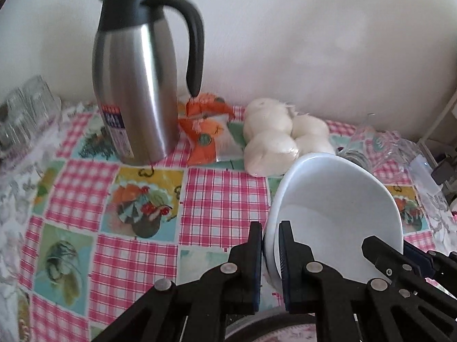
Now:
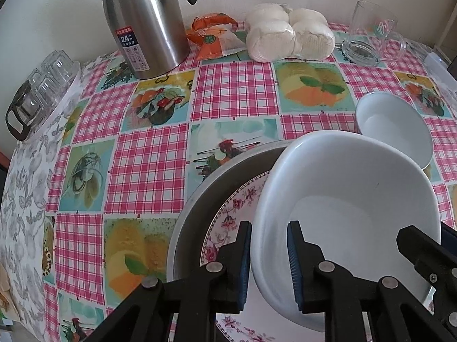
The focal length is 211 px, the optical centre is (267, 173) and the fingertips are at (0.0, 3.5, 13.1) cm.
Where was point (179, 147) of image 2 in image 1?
[167, 273]
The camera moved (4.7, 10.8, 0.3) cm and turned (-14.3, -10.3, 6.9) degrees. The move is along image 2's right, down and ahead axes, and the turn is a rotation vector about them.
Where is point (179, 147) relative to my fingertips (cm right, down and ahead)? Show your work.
In image 1: (167, 273)
Lens distortion: too large to triangulate
Depth ≈ 25.5 cm
Right of the camera ≈ -11.4 cm
Down from the camera ≈ -3.3 cm
Offset = (right, down, depth) − fingertips = (-11.4, -3.3, 25.5) − (0.0, 3.5, 13.1) = (-11.4, -6.8, 12.4) cm
Between the fingers? no
